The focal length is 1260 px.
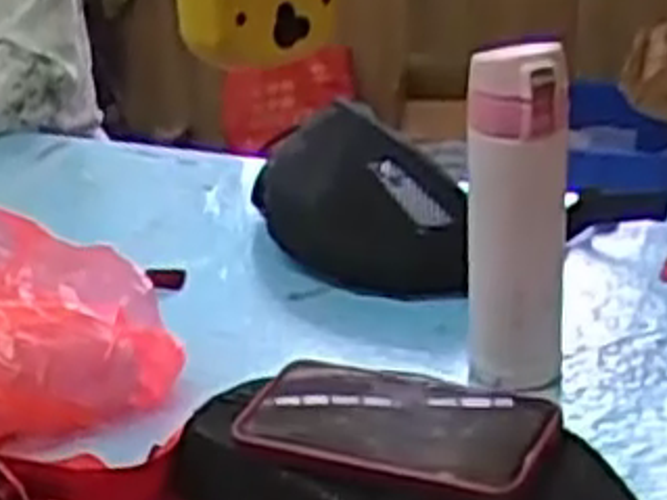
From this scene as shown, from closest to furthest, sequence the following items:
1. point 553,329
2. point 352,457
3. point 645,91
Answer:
1. point 352,457
2. point 553,329
3. point 645,91

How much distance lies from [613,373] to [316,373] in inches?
8.78

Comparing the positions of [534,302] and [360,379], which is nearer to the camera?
[360,379]

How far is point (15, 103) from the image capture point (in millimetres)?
1313

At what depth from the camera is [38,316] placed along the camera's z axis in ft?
2.580

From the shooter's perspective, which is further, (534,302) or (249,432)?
(534,302)

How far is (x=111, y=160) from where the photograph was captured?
1221 millimetres

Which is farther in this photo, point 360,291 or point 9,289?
point 360,291

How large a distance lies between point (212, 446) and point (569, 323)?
0.323m

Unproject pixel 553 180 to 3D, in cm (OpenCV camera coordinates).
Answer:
(13.4, -4.2, 78.5)

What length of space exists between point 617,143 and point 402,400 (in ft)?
6.744

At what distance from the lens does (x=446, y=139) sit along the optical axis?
275.3cm

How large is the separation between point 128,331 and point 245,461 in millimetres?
157

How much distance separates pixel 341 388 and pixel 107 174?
581mm

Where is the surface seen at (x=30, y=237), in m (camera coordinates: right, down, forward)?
(-0.220, -0.009, 0.905)

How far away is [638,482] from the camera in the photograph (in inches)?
28.47

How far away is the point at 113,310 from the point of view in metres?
0.795

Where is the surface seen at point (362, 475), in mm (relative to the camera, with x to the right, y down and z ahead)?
(15, 114, 643)

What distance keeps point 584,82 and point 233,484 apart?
79.33 inches

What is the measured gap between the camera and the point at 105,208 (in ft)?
3.759

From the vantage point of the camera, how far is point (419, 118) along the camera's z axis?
2.771 metres

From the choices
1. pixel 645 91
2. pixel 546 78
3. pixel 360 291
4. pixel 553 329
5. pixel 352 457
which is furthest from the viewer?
pixel 645 91

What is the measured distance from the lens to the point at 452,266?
3.086 ft
